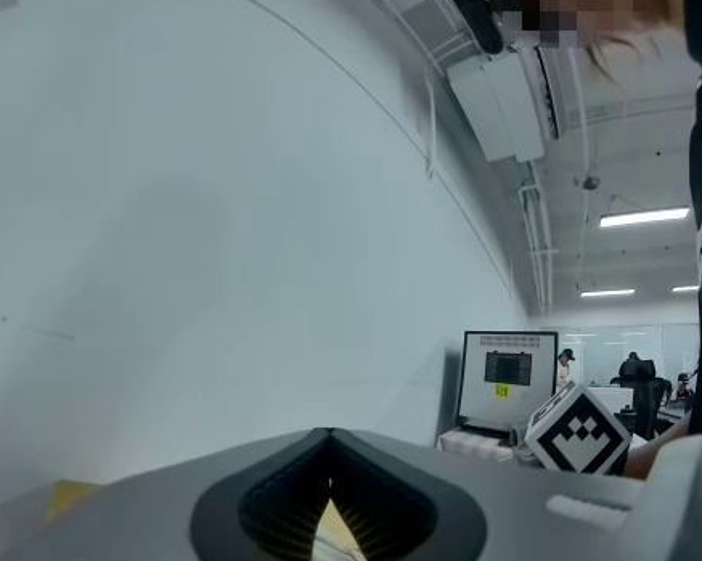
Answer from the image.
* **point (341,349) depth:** 0.63m
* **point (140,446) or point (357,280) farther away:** point (357,280)
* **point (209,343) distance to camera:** 0.40m
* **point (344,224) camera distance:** 0.71m
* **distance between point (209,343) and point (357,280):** 0.44m
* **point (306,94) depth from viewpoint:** 0.67m
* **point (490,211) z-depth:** 2.48m
